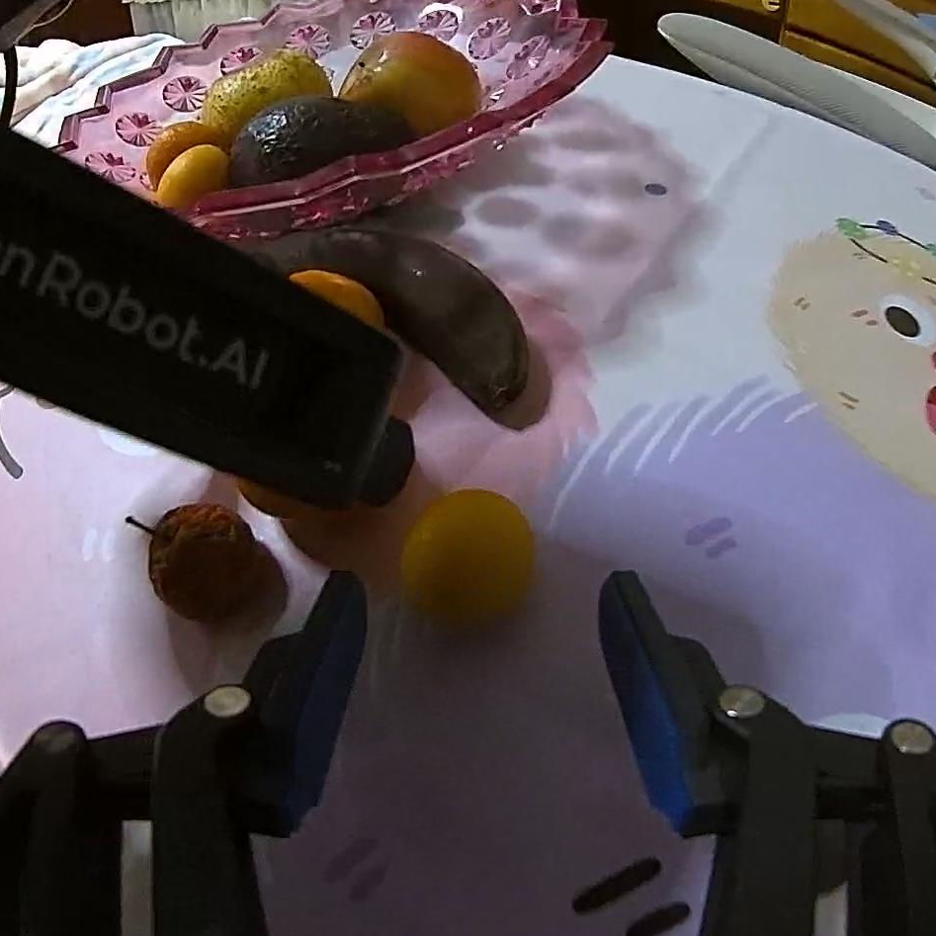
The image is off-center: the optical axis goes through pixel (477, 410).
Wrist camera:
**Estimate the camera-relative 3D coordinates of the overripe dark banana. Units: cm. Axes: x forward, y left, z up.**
18.5, 0.9, 3.3

